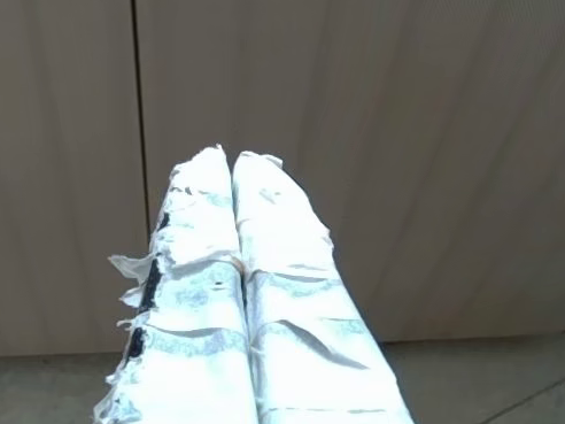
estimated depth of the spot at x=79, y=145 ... 47.4 cm
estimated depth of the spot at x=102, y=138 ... 47.1 cm
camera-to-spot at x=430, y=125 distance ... 50.7 cm
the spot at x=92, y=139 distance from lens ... 47.2 cm
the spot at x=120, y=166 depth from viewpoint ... 49.6 cm
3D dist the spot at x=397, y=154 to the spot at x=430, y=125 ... 3.2 cm
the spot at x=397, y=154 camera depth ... 52.8 cm
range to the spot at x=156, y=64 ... 42.6 cm
